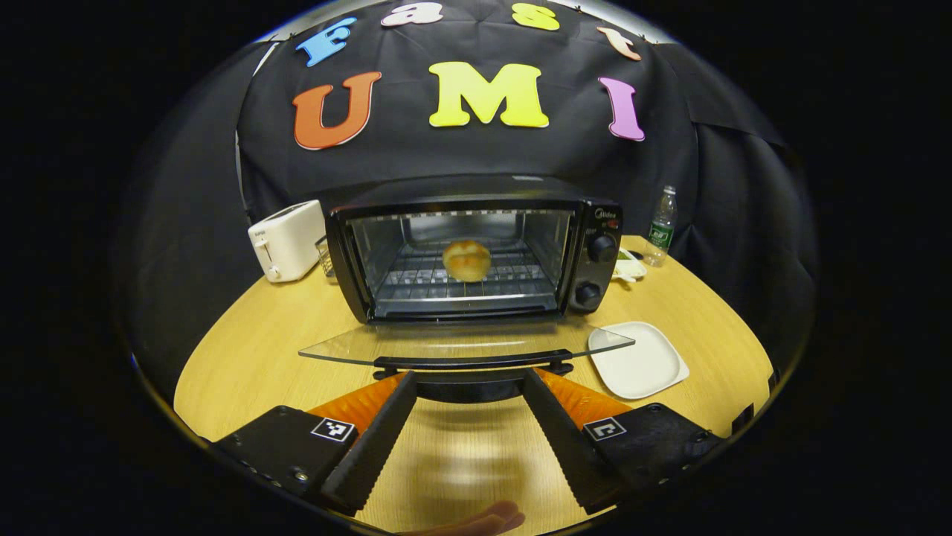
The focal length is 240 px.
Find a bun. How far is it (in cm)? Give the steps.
Position in the image: (466, 260)
Edge pixels: (442, 261), (490, 261)
Apparent span = 490 − 442 = 48 px
True span ≈ 6.6 cm
Distance = focal length × true span / apparent span = 240 × 6.6 / 48 = 33.0 cm
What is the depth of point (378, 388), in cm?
11.3
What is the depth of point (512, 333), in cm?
31.8
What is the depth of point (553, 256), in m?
0.309
